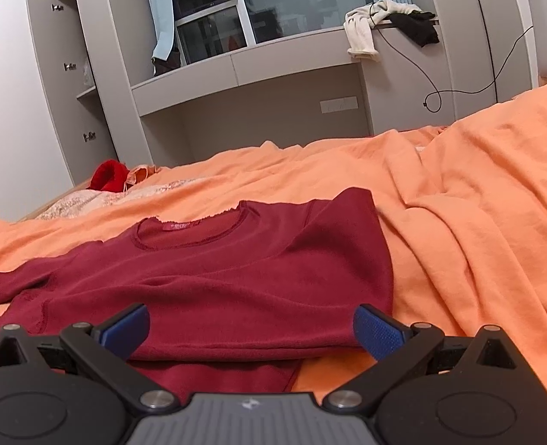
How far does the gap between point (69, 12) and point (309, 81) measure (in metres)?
1.923

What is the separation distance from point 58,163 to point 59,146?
0.120 metres

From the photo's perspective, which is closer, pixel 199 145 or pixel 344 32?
pixel 344 32

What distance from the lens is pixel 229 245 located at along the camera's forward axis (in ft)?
1.131

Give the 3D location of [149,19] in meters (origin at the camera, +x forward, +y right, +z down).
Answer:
(1.866, -0.880, -1.494)

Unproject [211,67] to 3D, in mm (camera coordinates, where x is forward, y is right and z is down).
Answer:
(1603, -332, -864)

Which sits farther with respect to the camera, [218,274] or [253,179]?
[253,179]

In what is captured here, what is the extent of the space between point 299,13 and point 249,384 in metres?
2.516

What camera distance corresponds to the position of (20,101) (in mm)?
1426

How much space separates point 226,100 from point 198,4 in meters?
0.859

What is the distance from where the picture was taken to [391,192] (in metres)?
0.391

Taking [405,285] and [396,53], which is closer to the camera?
[405,285]

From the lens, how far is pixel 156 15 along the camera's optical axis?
5.995 ft

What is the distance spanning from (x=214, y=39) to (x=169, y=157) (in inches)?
40.65

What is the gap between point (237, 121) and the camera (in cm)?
223.6

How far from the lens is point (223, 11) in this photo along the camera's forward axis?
2.050 meters

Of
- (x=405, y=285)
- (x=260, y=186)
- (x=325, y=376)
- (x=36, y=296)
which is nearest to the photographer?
(x=325, y=376)

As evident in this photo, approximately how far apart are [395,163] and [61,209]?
1028mm

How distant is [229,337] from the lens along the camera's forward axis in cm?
21.6

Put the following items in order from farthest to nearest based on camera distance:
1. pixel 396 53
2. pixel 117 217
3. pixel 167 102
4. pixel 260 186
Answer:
1. pixel 167 102
2. pixel 396 53
3. pixel 117 217
4. pixel 260 186

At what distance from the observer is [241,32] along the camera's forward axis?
212.5 centimetres

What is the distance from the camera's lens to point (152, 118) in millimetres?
1915

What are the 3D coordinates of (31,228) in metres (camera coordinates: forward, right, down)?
(0.664, -0.632, 0.011)
